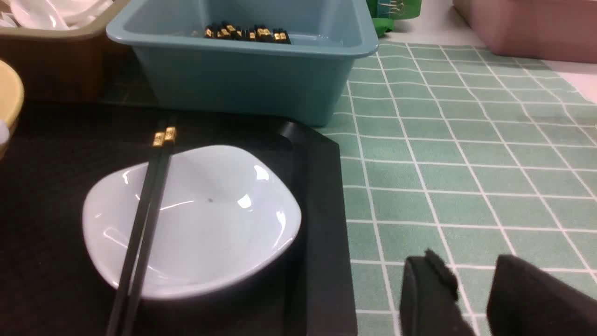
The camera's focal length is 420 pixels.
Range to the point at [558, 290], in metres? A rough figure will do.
0.09 metres
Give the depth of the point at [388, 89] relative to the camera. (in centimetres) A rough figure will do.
49 centimetres
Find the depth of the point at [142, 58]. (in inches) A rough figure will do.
14 inches
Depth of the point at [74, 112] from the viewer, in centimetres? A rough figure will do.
39 centimetres
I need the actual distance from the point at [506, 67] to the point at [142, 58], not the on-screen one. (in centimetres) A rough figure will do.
45 centimetres
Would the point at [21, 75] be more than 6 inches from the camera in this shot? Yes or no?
yes
